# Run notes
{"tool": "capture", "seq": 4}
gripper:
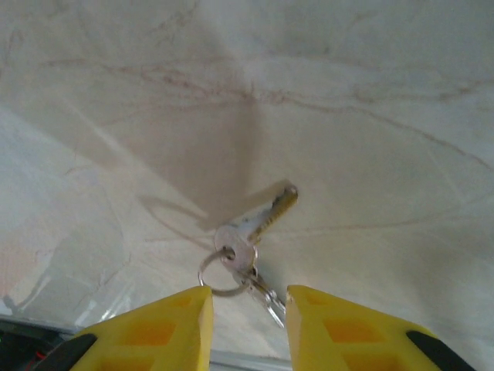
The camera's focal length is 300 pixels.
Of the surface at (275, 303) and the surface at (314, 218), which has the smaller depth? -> The surface at (314, 218) is closer to the camera.
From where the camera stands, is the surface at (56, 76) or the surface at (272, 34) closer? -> I'd say the surface at (272, 34).
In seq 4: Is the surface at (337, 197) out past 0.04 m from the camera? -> Yes
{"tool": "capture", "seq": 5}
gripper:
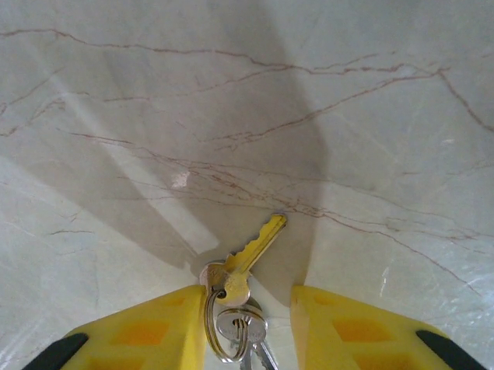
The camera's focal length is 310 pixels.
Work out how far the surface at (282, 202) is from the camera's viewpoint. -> It's roughly 0.076 m from the lens.
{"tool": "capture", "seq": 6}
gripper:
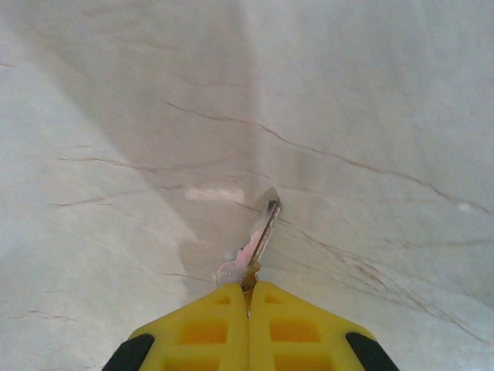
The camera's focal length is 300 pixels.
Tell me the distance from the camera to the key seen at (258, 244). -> 0.090 m.
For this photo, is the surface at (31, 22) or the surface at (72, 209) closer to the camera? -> The surface at (31, 22) is nearer.
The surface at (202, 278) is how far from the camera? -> Depth: 0.106 m.
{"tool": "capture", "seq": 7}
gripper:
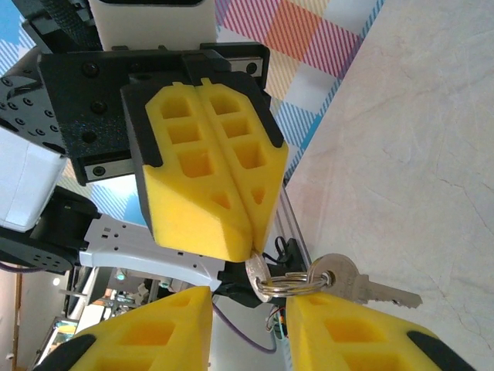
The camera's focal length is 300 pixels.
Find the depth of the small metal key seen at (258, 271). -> Around 0.091 m.
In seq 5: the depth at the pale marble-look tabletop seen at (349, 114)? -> I'd say 0.062 m.
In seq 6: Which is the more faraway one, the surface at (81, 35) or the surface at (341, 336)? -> The surface at (81, 35) is further away.
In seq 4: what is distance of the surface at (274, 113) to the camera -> I'd estimate 0.068 m.
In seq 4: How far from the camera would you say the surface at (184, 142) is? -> 0.082 m from the camera.
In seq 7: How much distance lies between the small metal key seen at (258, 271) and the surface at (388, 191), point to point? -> About 0.343 m apart.
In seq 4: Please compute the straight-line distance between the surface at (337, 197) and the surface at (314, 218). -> I get 0.010 m.
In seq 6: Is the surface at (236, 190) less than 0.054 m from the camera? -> No
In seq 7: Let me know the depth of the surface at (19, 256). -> I'd say 0.372 m.
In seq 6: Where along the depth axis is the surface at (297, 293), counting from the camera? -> About 0.096 m.
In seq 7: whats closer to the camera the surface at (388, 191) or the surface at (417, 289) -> Going with the surface at (417, 289).
